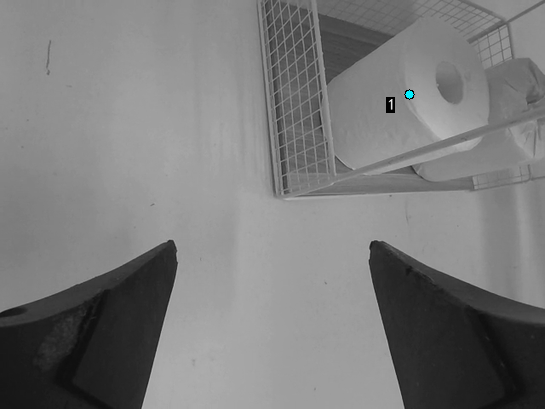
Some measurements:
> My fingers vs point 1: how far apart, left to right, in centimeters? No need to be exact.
right by 10
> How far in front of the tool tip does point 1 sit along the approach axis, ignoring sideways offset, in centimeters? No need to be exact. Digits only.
13
